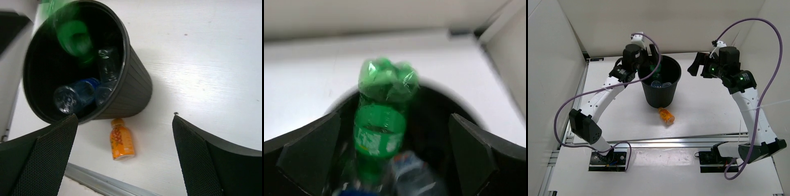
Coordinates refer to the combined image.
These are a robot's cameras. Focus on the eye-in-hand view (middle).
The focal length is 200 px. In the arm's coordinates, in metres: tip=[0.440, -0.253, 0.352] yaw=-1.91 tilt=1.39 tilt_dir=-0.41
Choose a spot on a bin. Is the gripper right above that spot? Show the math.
Bin: at (446, 100)
Spot straight below the gripper: (346, 171)
Gap right in the picture ≈ 0.103 m
Gap up in the picture ≈ 0.070 m
Picture right, in the arm's axes = (cos(yaw), sin(yaw)) = (cos(-1.91), sin(-1.91)) = (-0.333, -0.943)
Picture up, in the arm's axes = (-sin(yaw), cos(yaw)) = (0.943, -0.333)
Move = gap right * picture right + gap up * picture up = 0.103 * (-0.333, -0.943) + 0.070 * (0.943, -0.333) = (0.032, -0.120) m
New position = tip + move = (0.440, -0.253) + (0.032, -0.120) = (0.472, -0.373) m
Distance to move = sqrt(0.032^2 + (-0.120)^2) = 0.124 m
Lined up (within 0.02 m)? 0.124 >= 0.02, so no
